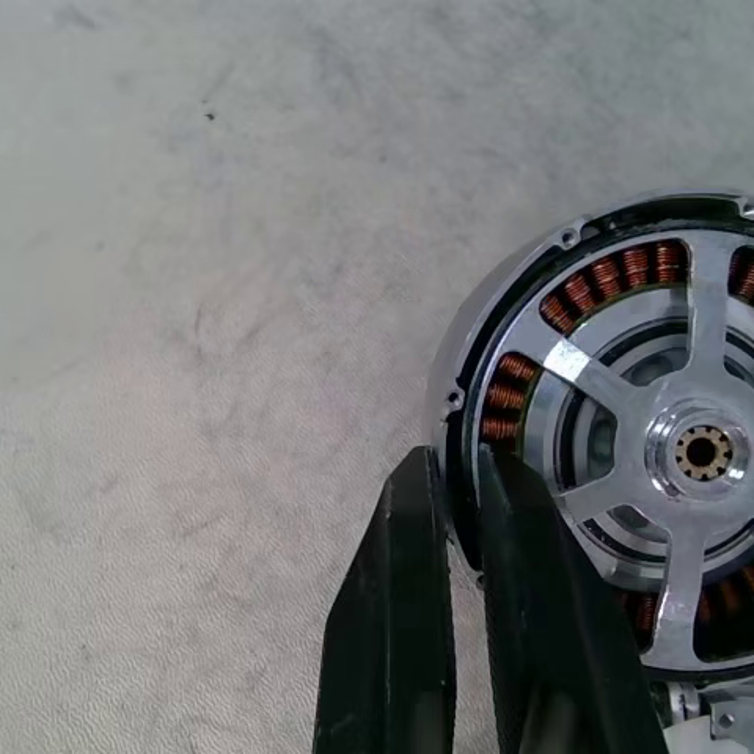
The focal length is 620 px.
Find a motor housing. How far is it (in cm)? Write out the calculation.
Pixel: (679, 456)
Endpoints: (662, 195), (662, 674)
Apparent size = 674 - 195 = 479 px
Real size ≈ 7.3 cm
Distance = focal length × real size / apparent size = 620 × 7.3 / 479 = 9.4 cm
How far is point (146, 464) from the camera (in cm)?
12.1
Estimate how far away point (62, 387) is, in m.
0.12
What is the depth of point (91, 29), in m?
0.14
